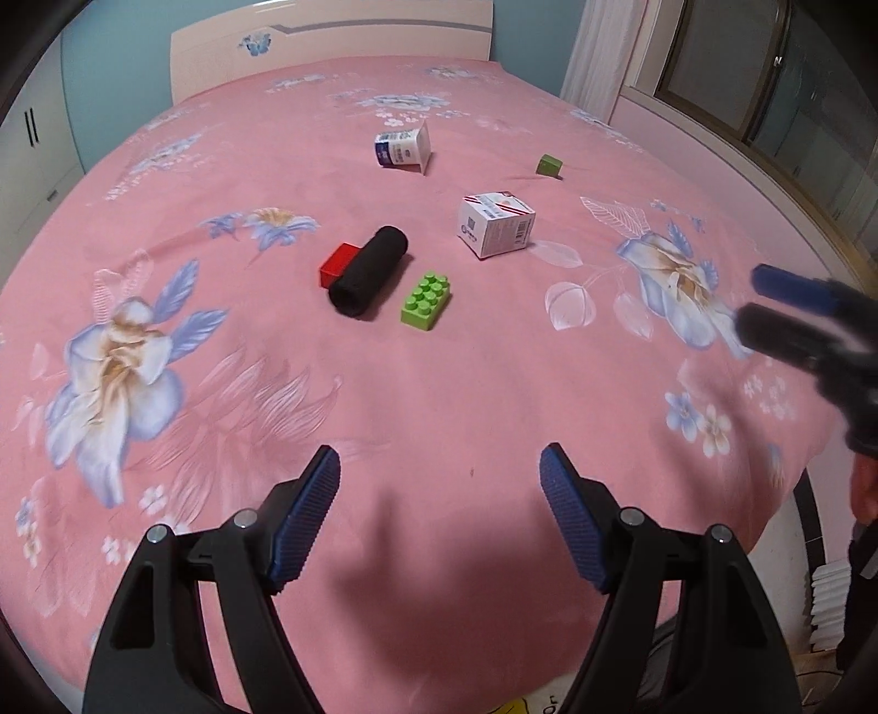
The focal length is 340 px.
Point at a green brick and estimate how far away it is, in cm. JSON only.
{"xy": [426, 301], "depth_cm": 24.1}
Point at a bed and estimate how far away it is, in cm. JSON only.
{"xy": [230, 180], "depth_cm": 35.1}
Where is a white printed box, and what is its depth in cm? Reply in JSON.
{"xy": [497, 224], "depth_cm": 26.8}
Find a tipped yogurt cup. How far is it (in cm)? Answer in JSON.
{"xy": [404, 146], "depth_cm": 35.6}
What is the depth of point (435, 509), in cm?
17.0
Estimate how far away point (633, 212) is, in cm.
39.0
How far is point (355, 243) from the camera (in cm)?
28.5
